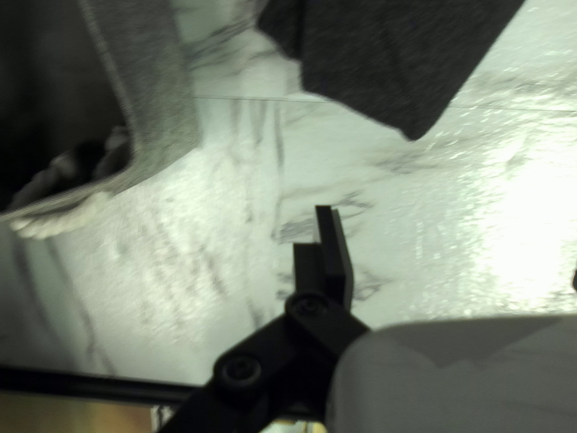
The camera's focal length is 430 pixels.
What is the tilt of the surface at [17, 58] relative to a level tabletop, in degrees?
3

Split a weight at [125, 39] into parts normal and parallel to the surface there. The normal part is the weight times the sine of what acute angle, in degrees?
28

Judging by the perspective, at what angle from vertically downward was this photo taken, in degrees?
16

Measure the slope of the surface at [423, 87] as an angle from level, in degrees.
18

